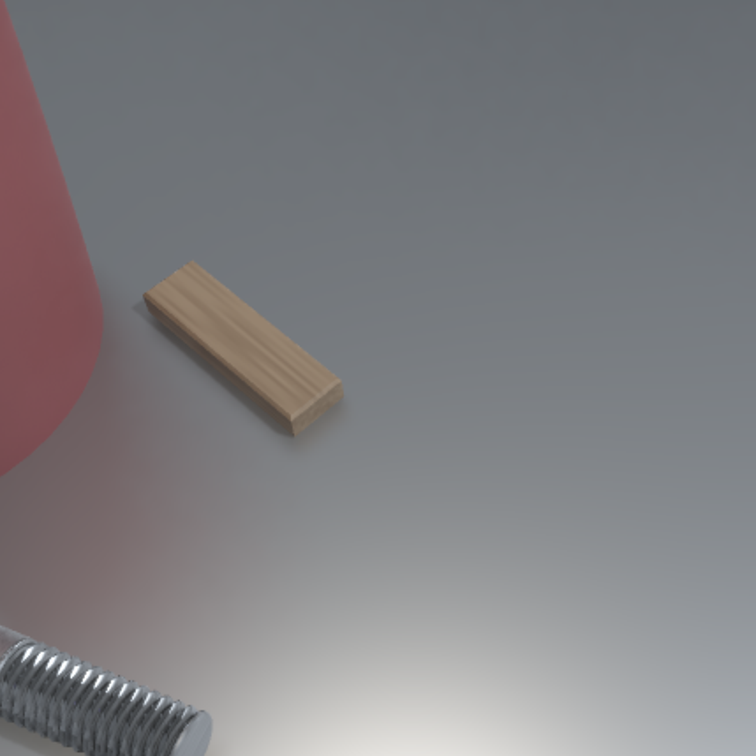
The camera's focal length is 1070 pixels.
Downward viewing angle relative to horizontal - 54°
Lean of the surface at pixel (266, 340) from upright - 90°
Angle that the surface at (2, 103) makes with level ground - 88°
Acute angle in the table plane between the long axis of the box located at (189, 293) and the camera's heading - 39°
